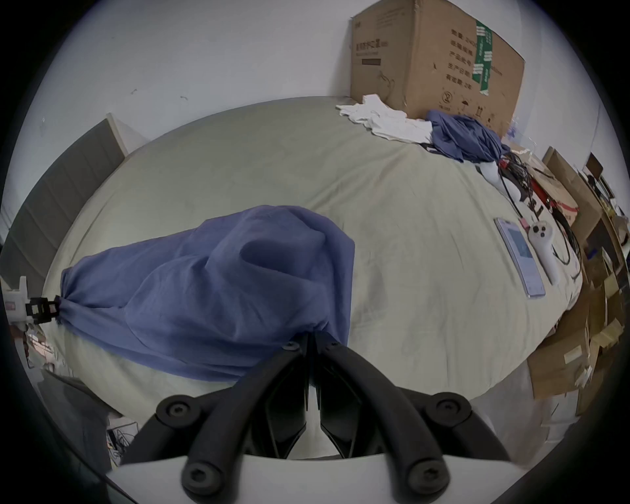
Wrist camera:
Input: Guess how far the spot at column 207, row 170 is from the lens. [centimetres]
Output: Looking through the camera, the spot at column 207, row 170 is about 31.1 centimetres away.
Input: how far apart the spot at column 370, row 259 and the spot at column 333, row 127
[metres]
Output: Between the spot at column 370, row 259 and the spot at column 333, row 127, the distance is 0.402 metres.
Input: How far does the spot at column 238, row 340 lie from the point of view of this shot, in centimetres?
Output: In camera coordinates, the spot at column 238, row 340 has a depth of 11.2 centimetres.
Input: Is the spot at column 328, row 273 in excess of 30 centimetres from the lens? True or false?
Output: False
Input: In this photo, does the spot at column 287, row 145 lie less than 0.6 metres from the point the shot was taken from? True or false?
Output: True
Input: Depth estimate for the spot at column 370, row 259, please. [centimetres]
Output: The distance from the camera to the spot at column 370, row 259 is 18.3 centimetres.
